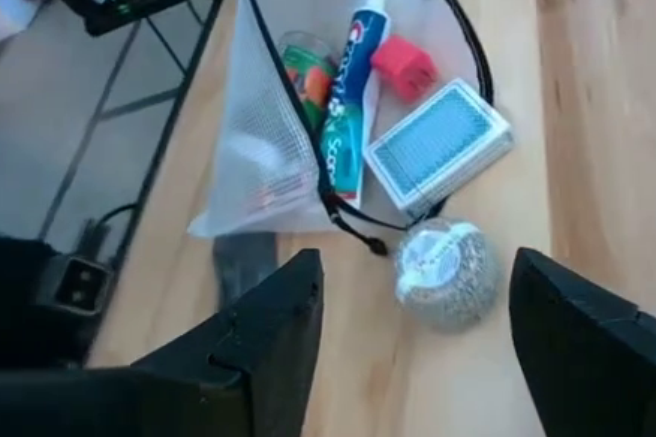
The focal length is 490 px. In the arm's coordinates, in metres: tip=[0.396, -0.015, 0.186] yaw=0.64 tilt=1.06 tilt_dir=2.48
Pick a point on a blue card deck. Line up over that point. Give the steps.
Blue card deck: at (438, 147)
Where the gripper would land: (560, 428)
Gap right in the picture ≈ -0.040 m
Gap up in the picture ≈ 0.177 m
Picture right, in the arm's axes = (cos(yaw), sin(yaw)) = (cos(0.64), sin(0.64)) = (0.802, 0.597)
Picture up, in the arm's axes = (-sin(yaw), cos(yaw)) = (-0.597, 0.802)
Move = gap right × picture right + gap up × picture up = -0.040 × (0.802, 0.597) + 0.177 × (-0.597, 0.802) = (-0.138, 0.118) m
New position = tip + move = (0.396, -0.015) + (-0.138, 0.118) = (0.258, 0.103) m
Length of the move = √((-0.138)² + 0.118²) = 0.182 m
Lined up to begin with (within 0.02 m)? 0.182 ≥ 0.02, so no
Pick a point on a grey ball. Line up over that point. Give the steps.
Grey ball: at (444, 270)
Where the gripper would land: (560, 428)
Gap right in the picture ≈ -0.039 m
Gap up in the picture ≈ 0.076 m
Picture right, in the arm's axes = (cos(yaw), sin(yaw)) = (cos(0.64), sin(0.64)) = (0.802, 0.597)
Picture up, in the arm's axes = (-sin(yaw), cos(yaw)) = (-0.597, 0.802)
Move = gap right × picture right + gap up × picture up = -0.039 × (0.802, 0.597) + 0.076 × (-0.597, 0.802) = (-0.077, 0.038) m
New position = tip + move = (0.396, -0.015) + (-0.077, 0.038) = (0.319, 0.023) m
Length of the move = √((-0.077)² + 0.038²) = 0.086 m
Lined up to begin with (within 0.02 m)? 0.086 ≥ 0.02, so no
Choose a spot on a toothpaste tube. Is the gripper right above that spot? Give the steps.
Toothpaste tube: at (349, 80)
Where the gripper would land: (560, 428)
Gap right in the picture ≈ -0.099 m
Gap up in the picture ≈ 0.251 m
Picture right, in the arm's axes = (cos(yaw), sin(yaw)) = (cos(0.64), sin(0.64)) = (0.802, 0.597)
Picture up, in the arm's axes = (-sin(yaw), cos(yaw)) = (-0.597, 0.802)
Move = gap right × picture right + gap up × picture up = -0.099 × (0.802, 0.597) + 0.251 × (-0.597, 0.802) = (-0.229, 0.142) m
New position = tip + move = (0.396, -0.015) + (-0.229, 0.142) = (0.167, 0.127) m
Length of the move = √((-0.229)² + 0.142²) = 0.269 m
Lined up (within 0.02 m)? 0.269 ≥ 0.02, so no
